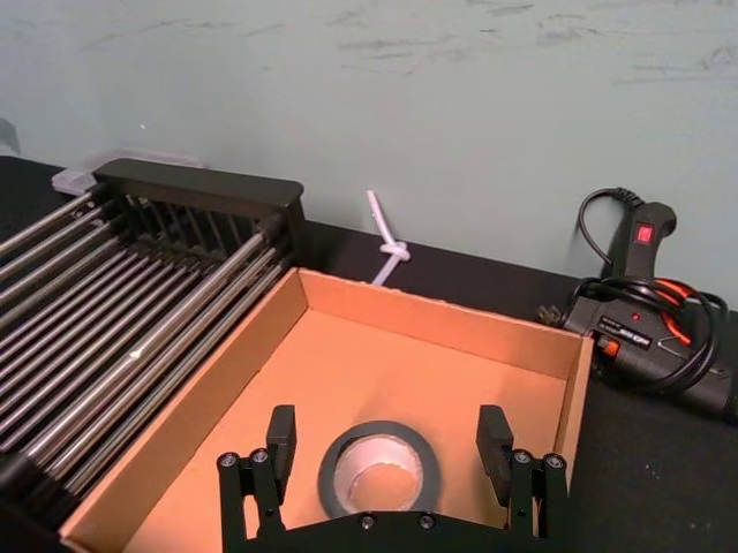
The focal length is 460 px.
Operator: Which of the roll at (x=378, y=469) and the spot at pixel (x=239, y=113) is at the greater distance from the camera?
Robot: The spot at pixel (x=239, y=113)
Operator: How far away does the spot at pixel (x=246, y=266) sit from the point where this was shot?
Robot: 30.2 cm
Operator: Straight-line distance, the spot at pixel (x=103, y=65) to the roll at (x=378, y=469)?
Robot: 48.4 cm
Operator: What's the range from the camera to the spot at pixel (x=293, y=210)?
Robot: 31.2 cm
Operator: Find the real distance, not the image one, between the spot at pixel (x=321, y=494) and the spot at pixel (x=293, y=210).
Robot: 18.2 cm
